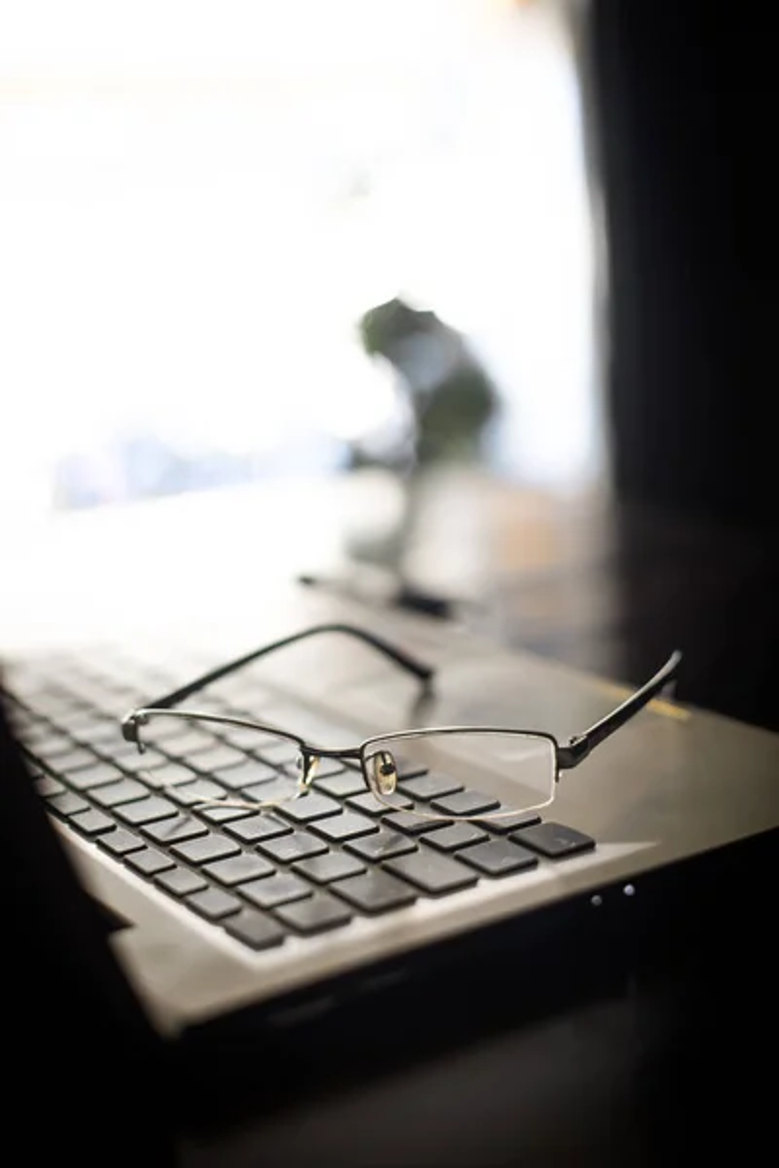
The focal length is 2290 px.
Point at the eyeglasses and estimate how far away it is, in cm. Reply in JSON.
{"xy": [388, 754], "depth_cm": 58.2}
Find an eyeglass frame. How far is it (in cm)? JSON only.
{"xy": [359, 752], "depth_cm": 58.3}
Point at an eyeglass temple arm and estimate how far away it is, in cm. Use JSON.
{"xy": [285, 643], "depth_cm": 69.2}
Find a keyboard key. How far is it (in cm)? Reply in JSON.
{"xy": [433, 873], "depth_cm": 52.7}
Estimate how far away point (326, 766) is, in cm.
60.4
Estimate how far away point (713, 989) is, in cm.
52.9
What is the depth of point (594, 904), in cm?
52.2
